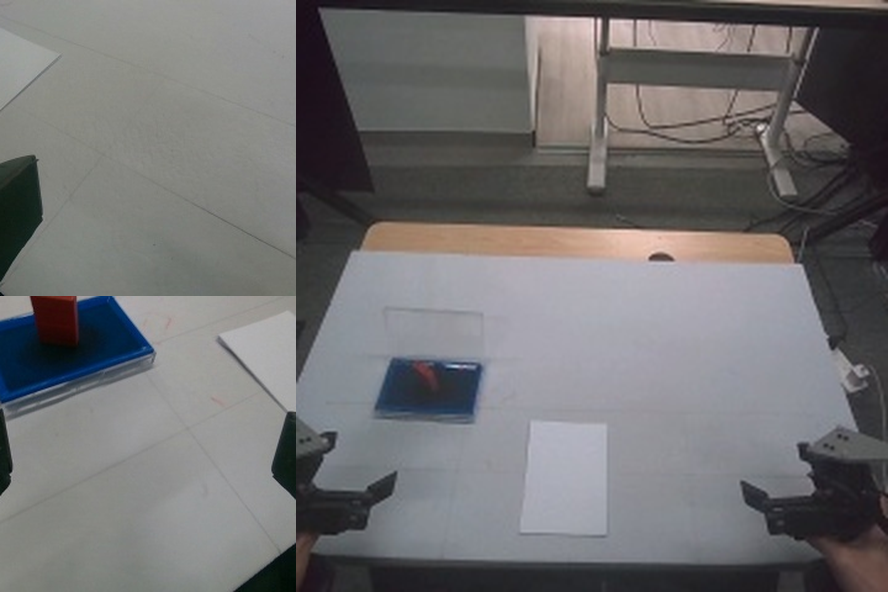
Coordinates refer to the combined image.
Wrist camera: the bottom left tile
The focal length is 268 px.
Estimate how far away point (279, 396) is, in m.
0.237
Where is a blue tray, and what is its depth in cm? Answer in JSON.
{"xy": [62, 355], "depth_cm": 21.9}
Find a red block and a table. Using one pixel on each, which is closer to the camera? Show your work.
Red block: pixel (54, 317), depth ≈ 20.2 cm
Table: pixel (158, 321), depth ≈ 27.2 cm
Compare the depths: 20.2 < 27.2
Answer: red block
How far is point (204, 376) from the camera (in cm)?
24.1
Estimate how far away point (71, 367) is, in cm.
21.3
